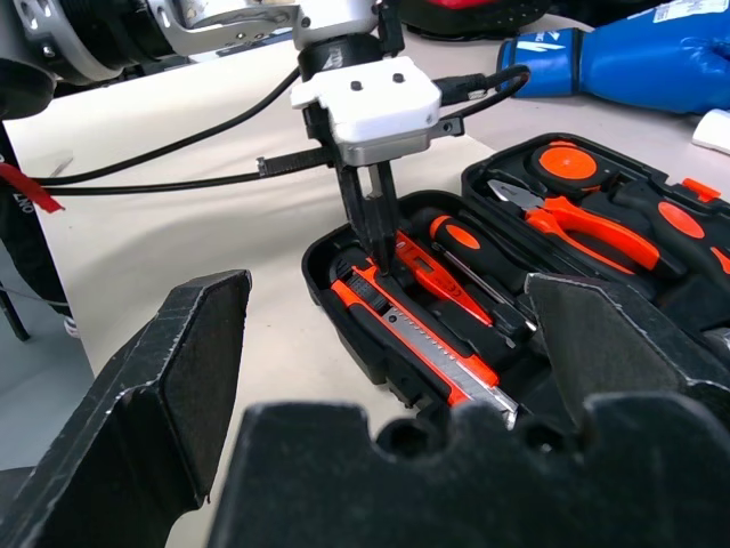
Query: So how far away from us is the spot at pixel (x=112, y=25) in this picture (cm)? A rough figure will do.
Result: 23 cm
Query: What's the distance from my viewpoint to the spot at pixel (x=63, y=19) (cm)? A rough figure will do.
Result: 22 cm
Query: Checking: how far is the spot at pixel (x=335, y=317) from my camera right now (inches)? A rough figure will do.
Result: 11 in
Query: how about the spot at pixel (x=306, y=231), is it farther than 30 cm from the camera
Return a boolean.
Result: true
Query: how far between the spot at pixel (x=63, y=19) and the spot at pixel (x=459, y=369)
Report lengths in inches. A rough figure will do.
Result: 11 in
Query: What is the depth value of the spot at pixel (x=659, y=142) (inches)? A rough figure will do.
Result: 17 in
